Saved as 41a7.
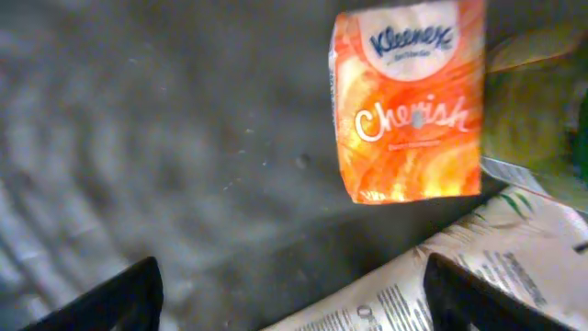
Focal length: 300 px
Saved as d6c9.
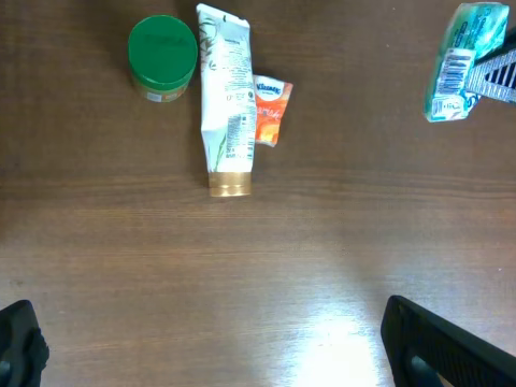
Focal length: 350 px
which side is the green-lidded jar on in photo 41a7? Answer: right
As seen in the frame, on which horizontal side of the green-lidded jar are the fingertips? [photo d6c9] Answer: right
